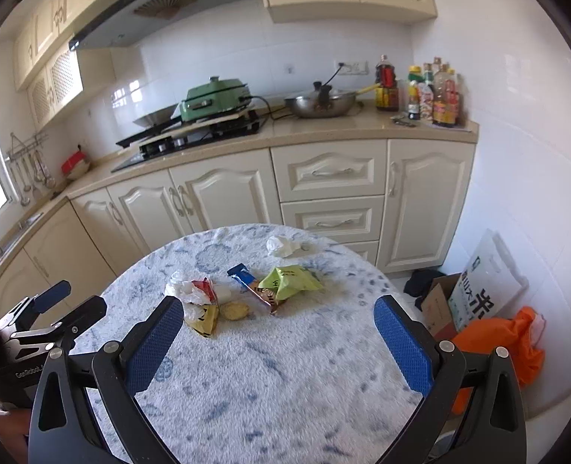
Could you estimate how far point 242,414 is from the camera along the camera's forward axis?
0.19m

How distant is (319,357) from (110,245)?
4.520ft

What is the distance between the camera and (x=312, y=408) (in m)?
0.19

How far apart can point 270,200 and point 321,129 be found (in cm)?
31.8

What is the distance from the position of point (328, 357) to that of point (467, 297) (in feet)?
2.38

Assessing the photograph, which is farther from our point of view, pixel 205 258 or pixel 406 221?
pixel 406 221

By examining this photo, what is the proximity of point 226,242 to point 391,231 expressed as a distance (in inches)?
29.10

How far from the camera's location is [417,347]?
6.6 cm

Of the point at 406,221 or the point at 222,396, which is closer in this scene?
the point at 222,396

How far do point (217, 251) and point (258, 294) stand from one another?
150 millimetres

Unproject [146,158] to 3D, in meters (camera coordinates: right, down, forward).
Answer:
(-0.618, -0.328, 0.860)

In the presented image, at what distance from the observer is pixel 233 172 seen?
78.8 cm

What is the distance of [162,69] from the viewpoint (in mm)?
974

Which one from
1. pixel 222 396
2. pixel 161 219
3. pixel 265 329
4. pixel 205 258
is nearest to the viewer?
pixel 222 396

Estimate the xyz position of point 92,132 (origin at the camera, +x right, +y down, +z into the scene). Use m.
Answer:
(-1.467, -0.768, 1.186)

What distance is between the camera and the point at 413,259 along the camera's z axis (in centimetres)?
101.2

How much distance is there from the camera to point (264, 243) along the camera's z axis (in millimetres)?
415

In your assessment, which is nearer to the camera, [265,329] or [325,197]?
[265,329]

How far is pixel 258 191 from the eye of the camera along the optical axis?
2.732ft

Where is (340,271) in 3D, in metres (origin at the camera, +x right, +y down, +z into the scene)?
(0.083, 0.059, 0.338)

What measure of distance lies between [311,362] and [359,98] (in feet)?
4.05

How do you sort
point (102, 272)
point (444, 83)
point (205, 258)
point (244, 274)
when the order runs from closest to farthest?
point (244, 274)
point (205, 258)
point (444, 83)
point (102, 272)

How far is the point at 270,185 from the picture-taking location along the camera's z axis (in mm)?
816
